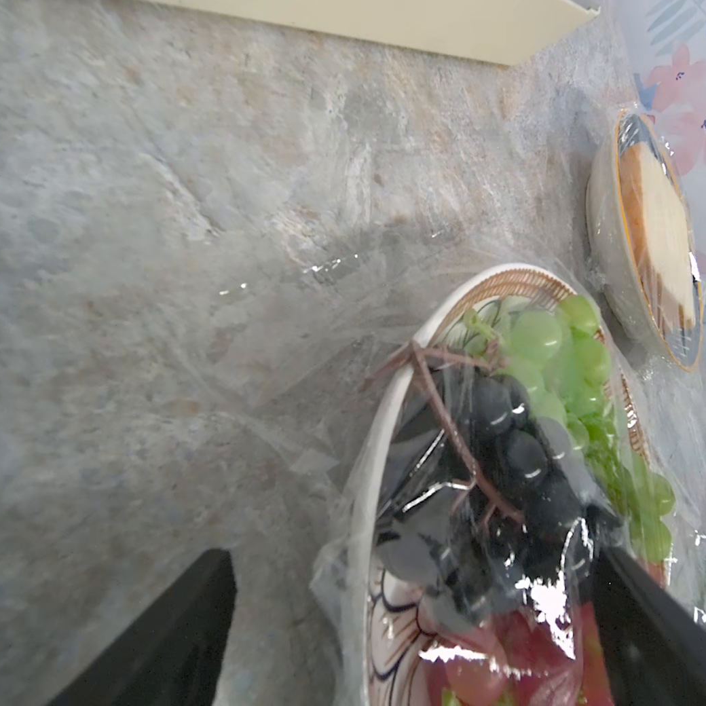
What's the depth of the round ceramic plate at (510, 286) in this frame? In centimetres, please.

16.4 cm

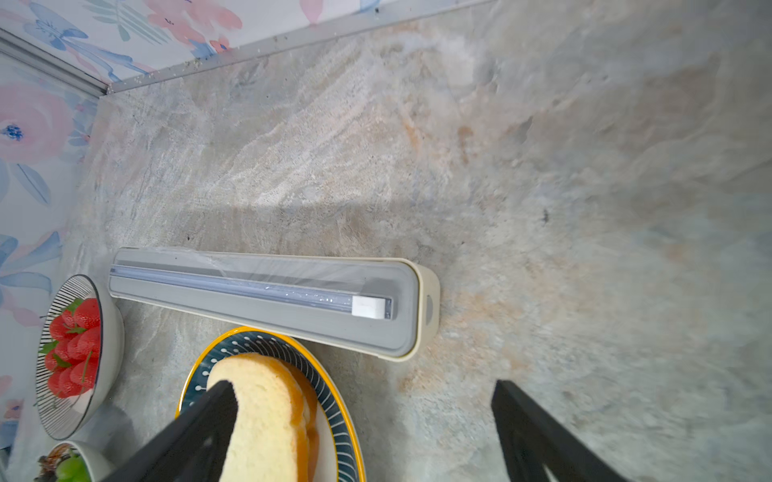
What's the depth of the plate at (339, 464) in this frame? In centimetres, please.

19.3 cm

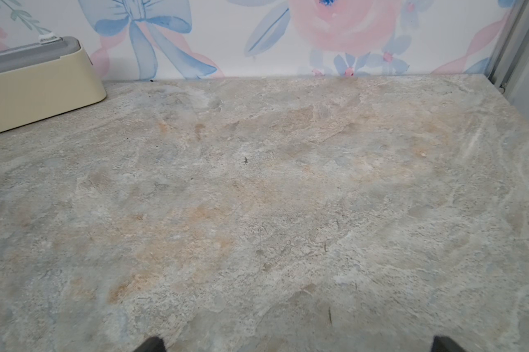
What's the depth of the grey lid in this frame? In centimetres, please.

30.3 cm

